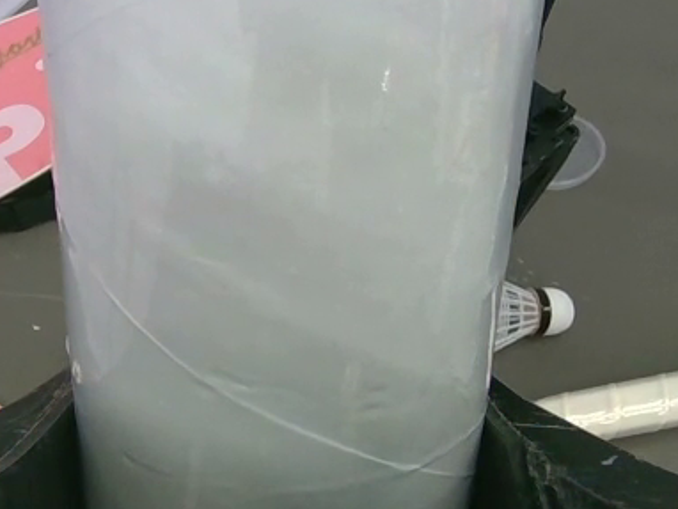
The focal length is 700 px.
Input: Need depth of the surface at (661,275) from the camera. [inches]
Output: about 17 in
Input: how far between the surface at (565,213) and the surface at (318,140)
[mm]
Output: about 410 mm
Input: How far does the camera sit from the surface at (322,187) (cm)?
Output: about 7 cm
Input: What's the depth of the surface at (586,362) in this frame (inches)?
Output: about 15 in
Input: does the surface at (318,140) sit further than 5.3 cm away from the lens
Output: yes
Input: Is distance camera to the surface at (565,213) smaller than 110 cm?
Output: yes
